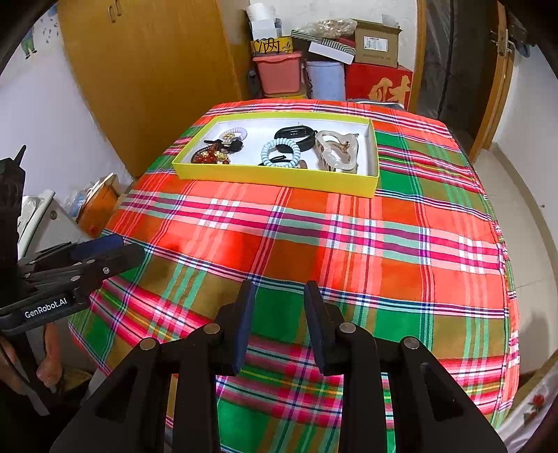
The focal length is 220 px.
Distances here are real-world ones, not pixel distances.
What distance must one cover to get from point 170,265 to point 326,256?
0.551 feet

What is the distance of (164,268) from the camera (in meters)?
0.216

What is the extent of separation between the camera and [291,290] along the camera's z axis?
187 millimetres

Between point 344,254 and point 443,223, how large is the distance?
13.7cm

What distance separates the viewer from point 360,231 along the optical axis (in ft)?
0.693

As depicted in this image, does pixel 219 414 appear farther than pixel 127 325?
No

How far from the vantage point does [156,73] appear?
569mm

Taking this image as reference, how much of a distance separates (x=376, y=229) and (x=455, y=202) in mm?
139

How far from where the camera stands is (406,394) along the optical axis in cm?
4.6

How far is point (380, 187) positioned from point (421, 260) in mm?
106

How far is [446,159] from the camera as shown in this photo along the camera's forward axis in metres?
0.264

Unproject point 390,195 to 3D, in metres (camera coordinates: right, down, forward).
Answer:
(0.138, -0.047, 0.233)

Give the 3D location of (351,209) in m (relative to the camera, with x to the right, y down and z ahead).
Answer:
(0.083, -0.027, 0.229)

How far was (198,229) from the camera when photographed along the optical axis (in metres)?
0.241

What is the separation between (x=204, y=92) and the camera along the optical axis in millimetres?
677

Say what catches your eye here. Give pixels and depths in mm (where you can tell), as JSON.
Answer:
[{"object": "black band", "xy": [294, 134]}, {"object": "wooden wardrobe", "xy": [150, 69]}, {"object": "door", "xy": [453, 52]}, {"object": "yellow tray", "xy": [279, 181], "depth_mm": 254}, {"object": "lilac coil tie", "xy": [235, 132]}, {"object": "light blue coil hair tie", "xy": [280, 152]}]

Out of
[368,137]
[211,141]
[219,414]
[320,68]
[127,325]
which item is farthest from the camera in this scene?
[320,68]
